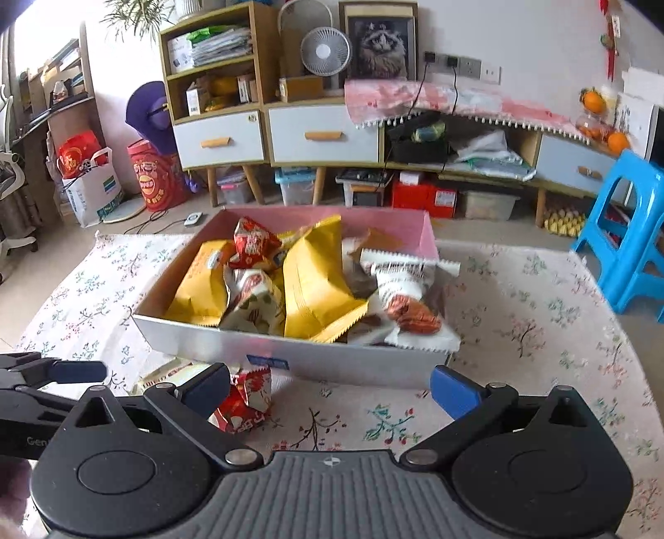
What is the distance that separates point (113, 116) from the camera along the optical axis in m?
1.144

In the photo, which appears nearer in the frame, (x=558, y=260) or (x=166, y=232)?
(x=558, y=260)

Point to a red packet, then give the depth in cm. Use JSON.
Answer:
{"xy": [245, 398], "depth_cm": 18.2}

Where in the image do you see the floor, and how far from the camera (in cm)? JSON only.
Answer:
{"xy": [74, 245], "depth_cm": 114.6}

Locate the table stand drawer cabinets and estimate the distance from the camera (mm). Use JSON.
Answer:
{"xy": [291, 133], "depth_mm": 922}

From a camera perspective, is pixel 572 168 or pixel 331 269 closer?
pixel 331 269

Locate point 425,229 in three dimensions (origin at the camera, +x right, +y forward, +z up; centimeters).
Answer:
(10.0, 31.8, 6.9)

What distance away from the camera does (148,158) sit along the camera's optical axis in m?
1.076

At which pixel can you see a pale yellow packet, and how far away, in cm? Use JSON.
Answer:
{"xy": [166, 373], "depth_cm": 22.0}

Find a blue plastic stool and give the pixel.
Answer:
(631, 232)

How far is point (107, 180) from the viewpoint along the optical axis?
3.987 ft

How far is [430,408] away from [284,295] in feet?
0.447

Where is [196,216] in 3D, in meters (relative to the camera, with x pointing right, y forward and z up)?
(-0.548, 1.127, 0.307)

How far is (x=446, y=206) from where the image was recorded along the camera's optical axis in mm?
1002

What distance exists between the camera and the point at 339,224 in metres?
0.256

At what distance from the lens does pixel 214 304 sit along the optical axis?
24.8 centimetres

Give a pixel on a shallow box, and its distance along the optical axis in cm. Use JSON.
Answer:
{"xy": [332, 357], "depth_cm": 20.1}

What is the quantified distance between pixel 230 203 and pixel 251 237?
1045 mm

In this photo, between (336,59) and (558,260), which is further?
(336,59)

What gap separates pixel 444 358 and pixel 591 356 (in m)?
0.183

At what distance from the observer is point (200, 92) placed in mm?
888

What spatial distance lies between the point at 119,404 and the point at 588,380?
0.323 meters

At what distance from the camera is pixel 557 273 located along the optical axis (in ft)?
1.022
